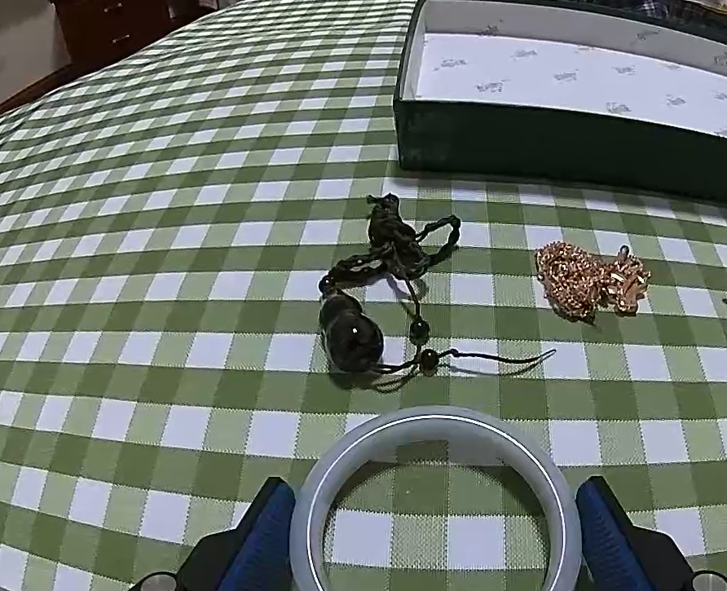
Could you estimate how far the point at <94, 53> is from the camera? Use centimeters. 167.0
Find the depth of the point at <671, 306>. Use centimeters. 15.6
whether the point at <314, 314> is farther from the viewer than the point at <450, 185> no
depth of the point at <648, 41>
Use centimeters. 31.5
The point at <299, 204> vs the point at <105, 524>: is the first one nearer the camera? no
Tell me how far it is between the point at <314, 314> and the point at <105, 524>. Use centimeters. 9.5
